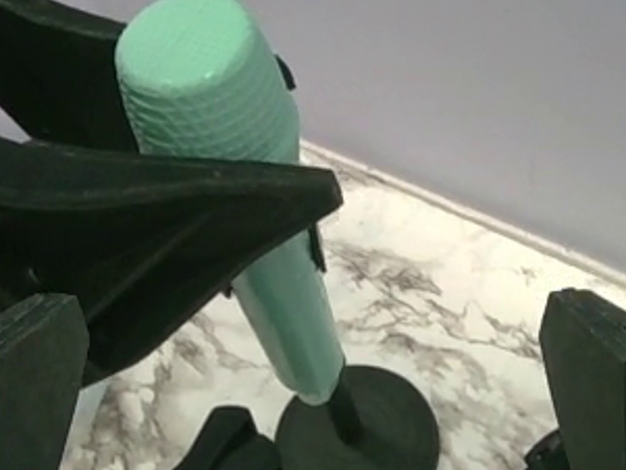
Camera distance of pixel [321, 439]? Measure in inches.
21.3 inches
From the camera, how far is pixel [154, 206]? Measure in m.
0.195 metres
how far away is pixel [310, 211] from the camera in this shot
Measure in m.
0.223 metres
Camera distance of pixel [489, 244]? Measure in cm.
64.1 centimetres
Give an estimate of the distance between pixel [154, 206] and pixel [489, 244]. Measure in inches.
18.9 inches
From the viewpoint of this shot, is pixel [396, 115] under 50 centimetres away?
no
